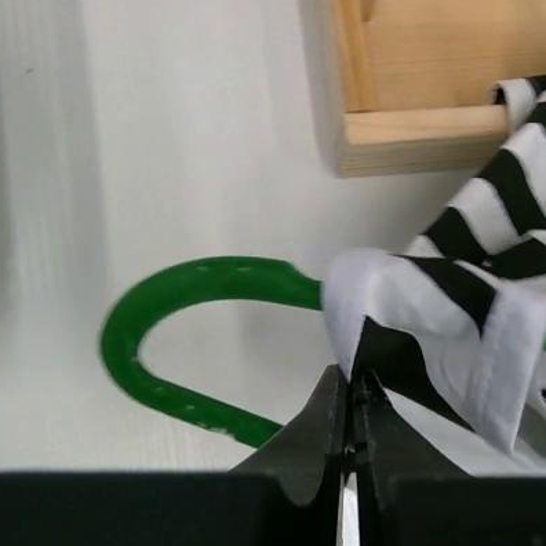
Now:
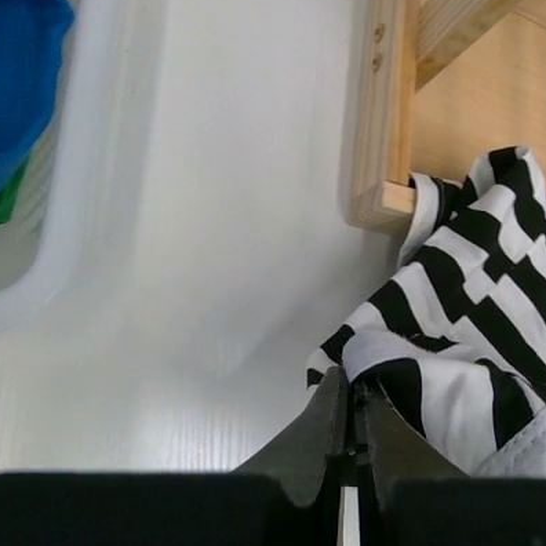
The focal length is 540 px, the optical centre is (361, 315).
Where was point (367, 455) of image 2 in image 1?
on the gripper
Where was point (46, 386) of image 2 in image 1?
[56, 433]
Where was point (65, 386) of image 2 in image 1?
[74, 429]
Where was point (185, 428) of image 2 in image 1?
[204, 445]
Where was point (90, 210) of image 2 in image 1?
[56, 247]
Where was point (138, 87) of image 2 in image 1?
[74, 106]
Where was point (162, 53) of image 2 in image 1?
[88, 62]
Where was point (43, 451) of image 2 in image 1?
hidden
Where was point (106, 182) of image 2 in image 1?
[66, 214]
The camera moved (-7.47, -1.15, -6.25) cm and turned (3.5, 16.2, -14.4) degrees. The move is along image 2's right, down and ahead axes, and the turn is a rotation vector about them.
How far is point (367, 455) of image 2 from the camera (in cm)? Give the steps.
Match in image 1: it moves with the camera, so can't triangulate
Estimated depth ~ 8.8 cm
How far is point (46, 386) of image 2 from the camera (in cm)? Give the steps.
Match in image 1: (56, 433)
Lens distortion: small
With the camera's turn undone = (56, 433) rotated by (-3.5, -16.2, 14.4) degrees = (-230, 379)
Disparity in x = -230 - 46 = -276 px
Pixels from centre = -230 - 361 = -591 px
Depth = (focal length * move right - pixels from centre * move ahead) / disparity = (540 * (-7.47) - (-591) * (-6.25)) / (-276) = (-4033.8 - 3693.75) / (-276) = -7727.55 / (-276) = 28.0 cm
